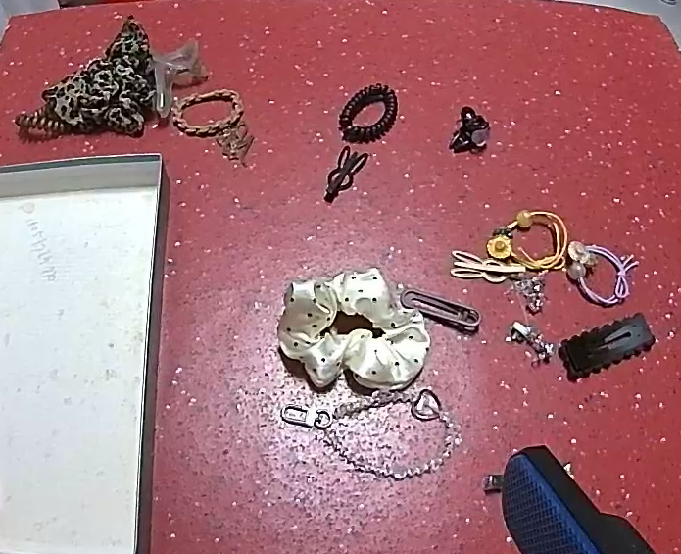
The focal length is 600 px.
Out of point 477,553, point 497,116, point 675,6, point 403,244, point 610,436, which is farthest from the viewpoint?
point 675,6

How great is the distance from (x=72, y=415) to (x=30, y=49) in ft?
1.311

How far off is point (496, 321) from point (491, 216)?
0.088 meters

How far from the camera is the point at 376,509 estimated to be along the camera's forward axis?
1.169 ft

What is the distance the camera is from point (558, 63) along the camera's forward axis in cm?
55.8

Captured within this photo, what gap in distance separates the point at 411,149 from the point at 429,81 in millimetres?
87

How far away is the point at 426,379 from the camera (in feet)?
1.303

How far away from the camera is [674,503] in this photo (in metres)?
0.363

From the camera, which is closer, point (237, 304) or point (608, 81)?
point (237, 304)

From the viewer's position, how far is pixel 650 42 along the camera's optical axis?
1.947 ft

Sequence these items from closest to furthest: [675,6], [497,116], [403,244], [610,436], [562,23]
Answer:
[610,436]
[403,244]
[497,116]
[562,23]
[675,6]

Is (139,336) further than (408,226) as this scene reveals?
No

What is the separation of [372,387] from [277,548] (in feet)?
0.383

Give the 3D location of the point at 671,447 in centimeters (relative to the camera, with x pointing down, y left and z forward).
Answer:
(12.0, -24.4, 38.2)

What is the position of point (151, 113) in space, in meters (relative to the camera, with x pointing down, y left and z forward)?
(-0.143, 0.161, 0.496)

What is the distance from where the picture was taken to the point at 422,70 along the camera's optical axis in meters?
0.537

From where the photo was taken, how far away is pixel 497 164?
48.8 centimetres

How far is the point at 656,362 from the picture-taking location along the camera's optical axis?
41.3 centimetres

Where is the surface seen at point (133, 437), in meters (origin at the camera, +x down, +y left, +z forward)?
(0.104, 0.130, 0.363)

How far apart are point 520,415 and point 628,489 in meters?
0.098

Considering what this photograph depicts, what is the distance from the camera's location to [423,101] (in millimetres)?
517

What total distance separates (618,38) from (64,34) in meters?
0.600

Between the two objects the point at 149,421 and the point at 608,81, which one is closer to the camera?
the point at 149,421
